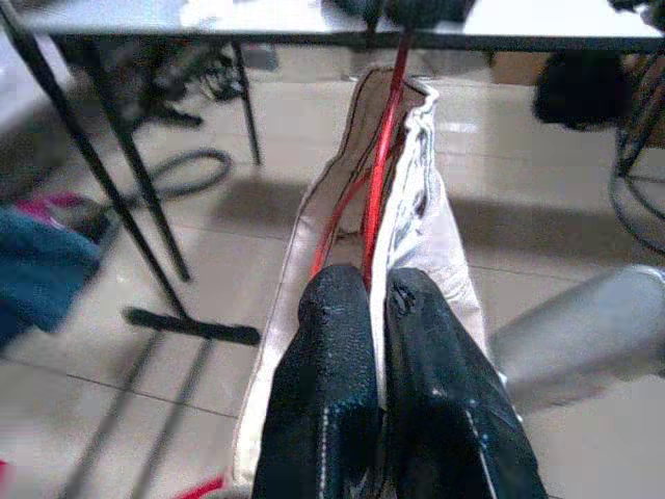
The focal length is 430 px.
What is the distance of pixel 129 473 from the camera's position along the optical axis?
2.730ft

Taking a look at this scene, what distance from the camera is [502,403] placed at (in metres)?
0.062

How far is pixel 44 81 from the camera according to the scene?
61.7cm

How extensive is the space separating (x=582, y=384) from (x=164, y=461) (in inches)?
31.56

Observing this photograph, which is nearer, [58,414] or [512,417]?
[512,417]

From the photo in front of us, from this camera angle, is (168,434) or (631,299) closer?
(631,299)

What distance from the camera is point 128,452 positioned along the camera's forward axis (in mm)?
853

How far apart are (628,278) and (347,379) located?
1.169ft

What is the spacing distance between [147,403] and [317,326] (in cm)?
98.2

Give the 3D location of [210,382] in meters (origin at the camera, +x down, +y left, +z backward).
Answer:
(0.292, 0.274, -0.928)

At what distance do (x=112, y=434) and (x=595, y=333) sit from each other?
91.6 centimetres

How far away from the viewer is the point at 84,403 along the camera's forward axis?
36.10 inches

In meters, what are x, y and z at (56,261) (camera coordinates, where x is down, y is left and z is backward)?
(0.015, 0.350, -0.530)

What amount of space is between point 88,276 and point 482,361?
597mm

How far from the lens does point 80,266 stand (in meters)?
0.540

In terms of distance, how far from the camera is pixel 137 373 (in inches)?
37.34

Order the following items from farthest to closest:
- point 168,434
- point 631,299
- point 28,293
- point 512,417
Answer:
1. point 168,434
2. point 28,293
3. point 631,299
4. point 512,417

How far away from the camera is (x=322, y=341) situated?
0.066 metres

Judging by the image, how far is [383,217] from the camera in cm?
9.4

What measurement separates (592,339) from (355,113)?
29.2 cm

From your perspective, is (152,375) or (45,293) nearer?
(45,293)

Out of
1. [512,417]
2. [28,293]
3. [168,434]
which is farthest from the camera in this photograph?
[168,434]

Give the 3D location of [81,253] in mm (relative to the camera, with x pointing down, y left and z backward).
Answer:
(5, 321, -534)
